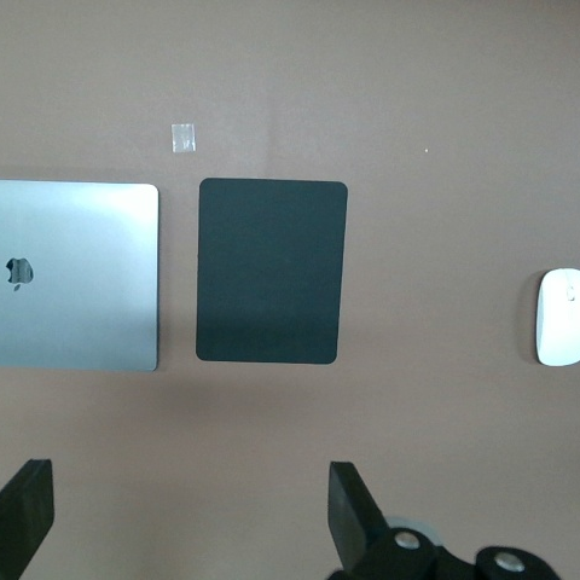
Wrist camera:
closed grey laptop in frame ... YES.
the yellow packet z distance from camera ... Not found.
